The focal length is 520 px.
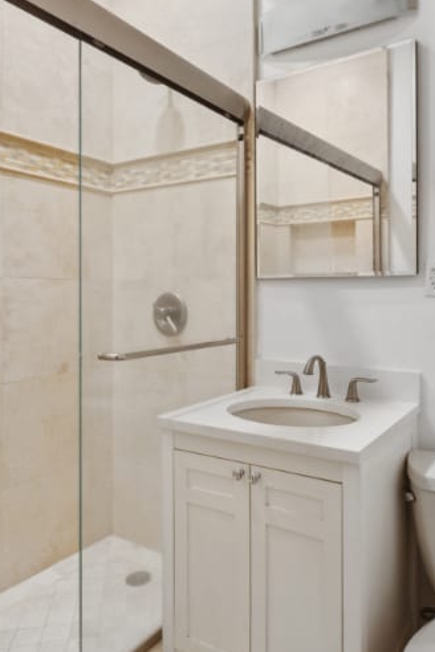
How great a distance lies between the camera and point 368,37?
1.61 metres

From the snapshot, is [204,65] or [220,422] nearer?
[220,422]

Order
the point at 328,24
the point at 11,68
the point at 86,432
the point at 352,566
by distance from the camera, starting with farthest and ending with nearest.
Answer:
the point at 11,68 > the point at 328,24 > the point at 86,432 > the point at 352,566

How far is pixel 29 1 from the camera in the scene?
114cm

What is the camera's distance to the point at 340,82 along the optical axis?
1.64 metres

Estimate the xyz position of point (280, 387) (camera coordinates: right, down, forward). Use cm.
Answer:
(22, 22, 184)

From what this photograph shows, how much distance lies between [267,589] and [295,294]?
3.02 feet

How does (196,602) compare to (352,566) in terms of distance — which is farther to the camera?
(196,602)

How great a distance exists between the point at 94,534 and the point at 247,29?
175cm

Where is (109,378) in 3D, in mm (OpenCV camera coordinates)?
(-279, 135, 1404)

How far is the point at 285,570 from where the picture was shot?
1.25 meters

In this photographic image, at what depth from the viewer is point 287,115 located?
178 centimetres

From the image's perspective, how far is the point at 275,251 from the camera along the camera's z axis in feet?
6.00

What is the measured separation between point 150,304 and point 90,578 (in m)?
0.73

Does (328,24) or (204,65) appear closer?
(328,24)

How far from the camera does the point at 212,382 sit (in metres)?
1.77

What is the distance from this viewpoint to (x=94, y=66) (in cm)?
131

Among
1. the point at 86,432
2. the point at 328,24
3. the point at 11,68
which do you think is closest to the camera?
the point at 86,432

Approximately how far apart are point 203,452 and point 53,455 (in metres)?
1.02

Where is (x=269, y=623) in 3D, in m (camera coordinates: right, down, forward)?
(0.13, 0.72, 1.28)

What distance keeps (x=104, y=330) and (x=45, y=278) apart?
0.89m

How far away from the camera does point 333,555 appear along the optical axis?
3.83 feet

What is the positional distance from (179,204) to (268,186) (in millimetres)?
366
